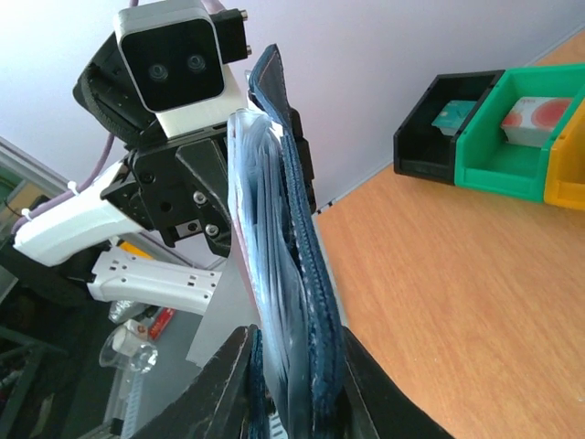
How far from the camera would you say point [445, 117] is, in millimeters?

615mm

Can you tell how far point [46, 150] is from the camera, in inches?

25.3in

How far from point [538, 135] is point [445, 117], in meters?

0.161m

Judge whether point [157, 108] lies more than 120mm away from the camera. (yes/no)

yes

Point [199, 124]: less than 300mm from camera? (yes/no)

yes

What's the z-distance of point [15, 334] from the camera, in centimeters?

316.5cm

